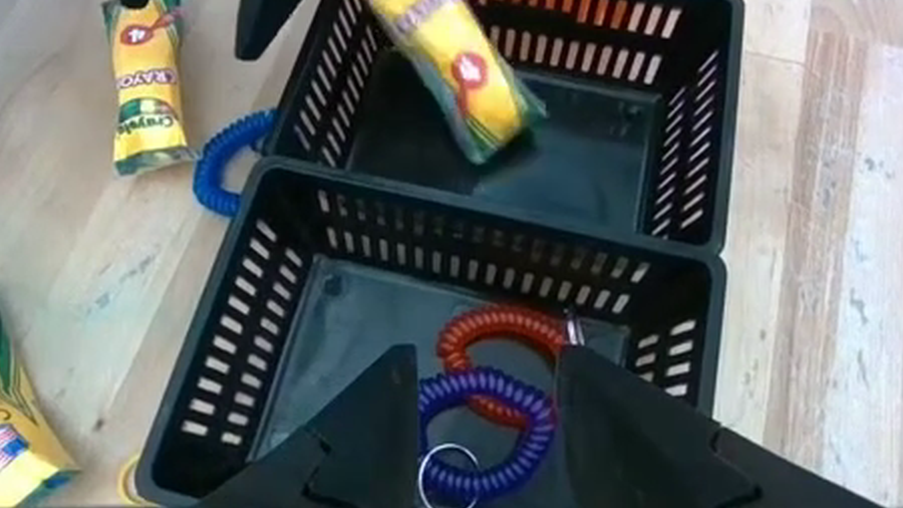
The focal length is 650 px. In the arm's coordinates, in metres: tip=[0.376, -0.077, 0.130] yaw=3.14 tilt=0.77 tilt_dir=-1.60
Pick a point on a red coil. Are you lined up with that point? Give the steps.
Red coil: pixel (494, 320)
Going straight down, the gripper lands at: (446, 459)
Gap right in the picture ≈ 0.018 m
Gap up in the picture ≈ 0.048 m
Picture right, in the arm's axes = (cos(yaw), sin(yaw)) = (cos(3.14), sin(3.14)) = (-1.000, 0.002)
Picture up, in the arm's axes = (-sin(yaw), cos(yaw)) = (-0.002, -1.000)
Move = gap right × picture right + gap up × picture up = 0.018 × (-1.000, 0.002) + 0.048 × (-0.002, -1.000) = (-0.018, -0.048) m
Target = tip + move = (0.376, -0.077) + (-0.018, -0.048) = (0.358, -0.125) m
Distance to move = √((-0.018)² + (-0.048)²) = 0.051 m
Lined up (within 0.02 m)? 0.051 ≥ 0.02, so no
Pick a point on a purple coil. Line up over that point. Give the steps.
Purple coil: pixel (454, 484)
Going straight down, the gripper lands at: (446, 459)
Gap right in the picture ≈ 0.002 m
Gap up in the picture ≈ -0.009 m
Picture right, in the arm's axes = (cos(yaw), sin(yaw)) = (cos(3.14), sin(3.14)) = (-1.000, 0.002)
Picture up, in the arm's axes = (-sin(yaw), cos(yaw)) = (-0.002, -1.000)
Move = gap right × picture right + gap up × picture up = 0.002 × (-1.000, 0.002) + (-0.009) × (-0.002, -1.000) = (-0.002, 0.009) m
Target = tip + move = (0.376, -0.077) + (-0.002, 0.009) = (0.374, -0.068) m
Distance to move = √((-0.002)² + 0.009²) = 0.009 m
Lined up before moving (within 0.02 m)? 0.009 < 0.02, so yes
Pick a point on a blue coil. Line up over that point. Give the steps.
Blue coil: pixel (245, 133)
Going straight down, the gripper lands at: (446, 459)
Gap right in the picture ≈ -0.085 m
Gap up in the picture ≈ 0.136 m
Picture right, in the arm's axes = (cos(yaw), sin(yaw)) = (cos(3.14), sin(3.14)) = (-1.000, 0.002)
Picture up, in the arm's axes = (-sin(yaw), cos(yaw)) = (-0.002, -1.000)
Move = gap right × picture right + gap up × picture up = -0.085 × (-1.000, 0.002) + 0.136 × (-0.002, -1.000) = (0.085, -0.136) m
Target = tip + move = (0.376, -0.077) + (0.085, -0.136) = (0.461, -0.213) m
Distance to move = √(0.085² + (-0.136)²) = 0.160 m
Lined up before moving (within 0.02 m)? 0.160 ≥ 0.02, so no
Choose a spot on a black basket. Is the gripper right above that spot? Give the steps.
Black basket: pixel (621, 43)
Going straight down, the gripper lands at: (446, 459)
Gap right in the picture ≈ 0.074 m
Gap up in the picture ≈ 0.161 m
Picture right, in the arm's axes = (cos(yaw), sin(yaw)) = (cos(3.14), sin(3.14)) = (-1.000, 0.002)
Picture up, in the arm's axes = (-sin(yaw), cos(yaw)) = (-0.002, -1.000)
Move = gap right × picture right + gap up × picture up = 0.074 × (-1.000, 0.002) + 0.161 × (-0.002, -1.000) = (-0.074, -0.161) m
Target = tip + move = (0.376, -0.077) + (-0.074, -0.161) = (0.302, -0.238) m
Distance to move = √((-0.074)² + (-0.161)²) = 0.177 m
Lined up (within 0.02 m)? 0.177 ≥ 0.02, so no
